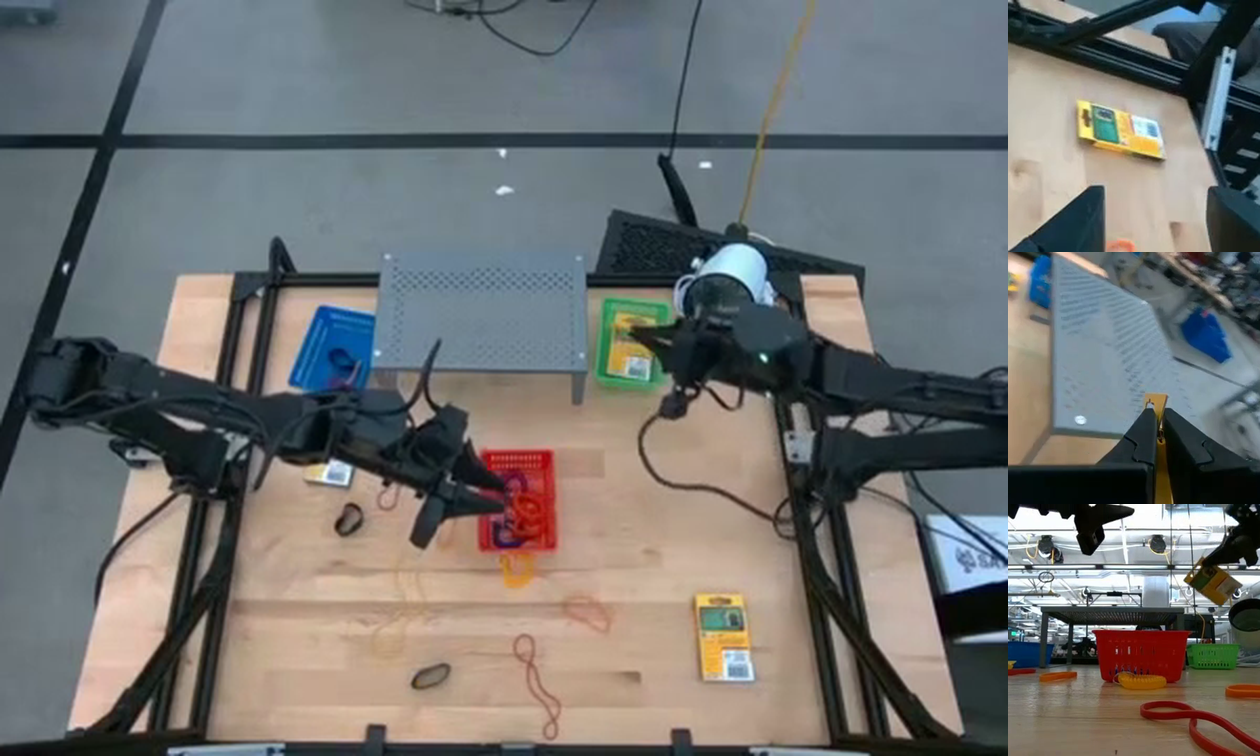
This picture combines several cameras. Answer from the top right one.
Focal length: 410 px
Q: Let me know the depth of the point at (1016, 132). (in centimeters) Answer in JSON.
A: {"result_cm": 43.3}
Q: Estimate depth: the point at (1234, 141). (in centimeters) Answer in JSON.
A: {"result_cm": 72.6}
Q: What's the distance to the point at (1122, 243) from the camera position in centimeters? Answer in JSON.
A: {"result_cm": 39.1}
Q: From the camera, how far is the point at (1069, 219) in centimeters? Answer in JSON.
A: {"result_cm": 8.2}
